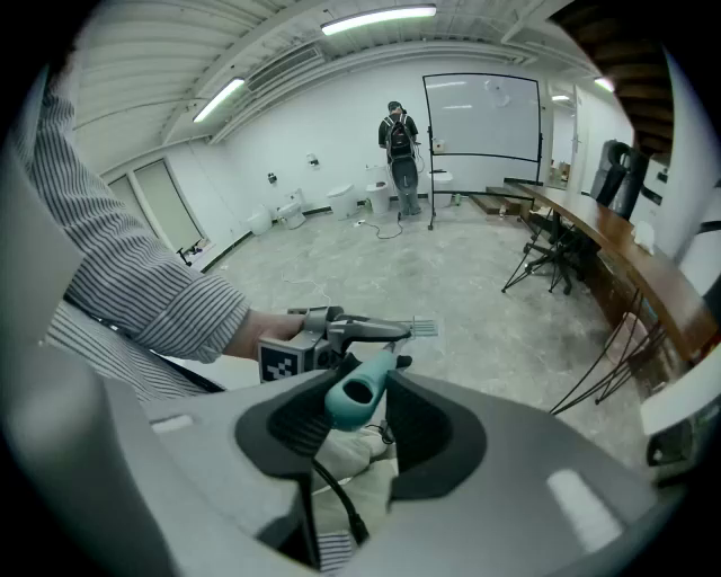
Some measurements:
Q: Can you tell if the point at column 509, row 376 is closer to the camera than the point at column 504, row 302? Return a boolean.
A: True
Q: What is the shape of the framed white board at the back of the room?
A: Rectangular
Q: Looking at this photo, is the point at column 441, row 171 or the point at column 425, row 256 farther from where the picture was taken?
A: The point at column 441, row 171 is further away.
Q: At what distance from the camera does the spot at pixel column 358, row 392 appear? No need to be exact.
A: 0.1 m, roughly.
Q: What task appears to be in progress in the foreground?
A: A teal-handled utensil is being held between two hand-held grippers, apparently to be handed over or repositioned.
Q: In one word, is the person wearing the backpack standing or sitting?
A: Standing
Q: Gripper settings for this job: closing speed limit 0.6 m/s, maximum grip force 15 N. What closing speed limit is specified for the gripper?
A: The specified closing speed limit is 0.6 m/s.
